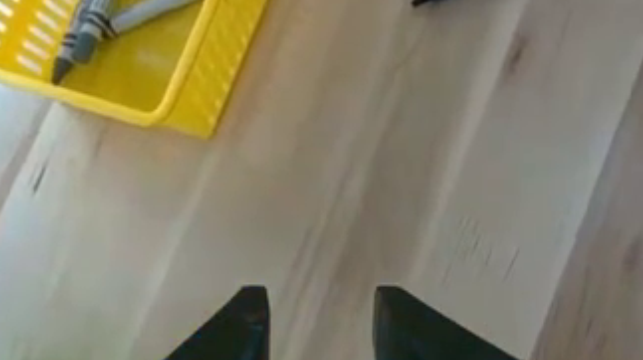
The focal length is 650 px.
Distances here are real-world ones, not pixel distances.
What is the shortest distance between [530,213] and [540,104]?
41 mm

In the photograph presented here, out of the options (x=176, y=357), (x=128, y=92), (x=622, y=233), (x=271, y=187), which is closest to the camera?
(x=176, y=357)

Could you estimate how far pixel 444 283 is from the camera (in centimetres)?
22.8

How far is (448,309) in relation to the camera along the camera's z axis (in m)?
0.225

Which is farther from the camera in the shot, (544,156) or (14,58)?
(14,58)

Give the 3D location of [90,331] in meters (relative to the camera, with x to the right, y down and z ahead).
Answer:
(-0.094, 0.061, 0.251)

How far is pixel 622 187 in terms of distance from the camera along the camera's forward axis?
224 millimetres

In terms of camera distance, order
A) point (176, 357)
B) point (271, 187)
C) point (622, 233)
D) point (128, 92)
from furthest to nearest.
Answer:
point (128, 92)
point (271, 187)
point (622, 233)
point (176, 357)

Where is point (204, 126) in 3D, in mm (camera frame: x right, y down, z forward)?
(-46, -21, 249)

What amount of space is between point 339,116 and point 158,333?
0.362 ft

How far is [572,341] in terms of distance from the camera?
0.214 m

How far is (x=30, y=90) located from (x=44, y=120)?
66 mm

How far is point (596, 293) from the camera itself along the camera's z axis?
0.217m

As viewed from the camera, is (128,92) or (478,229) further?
(128,92)

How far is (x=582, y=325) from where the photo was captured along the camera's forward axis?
0.215 m

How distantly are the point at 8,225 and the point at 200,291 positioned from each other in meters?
0.098

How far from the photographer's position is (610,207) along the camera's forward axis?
0.223 m

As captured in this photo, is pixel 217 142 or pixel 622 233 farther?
pixel 217 142

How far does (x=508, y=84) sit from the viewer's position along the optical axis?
243 mm

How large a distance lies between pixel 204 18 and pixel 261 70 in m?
0.056

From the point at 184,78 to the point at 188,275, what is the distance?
0.081m

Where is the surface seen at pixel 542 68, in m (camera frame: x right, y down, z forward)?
(0.079, -0.040, 0.242)

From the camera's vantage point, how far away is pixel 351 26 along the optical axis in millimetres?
264
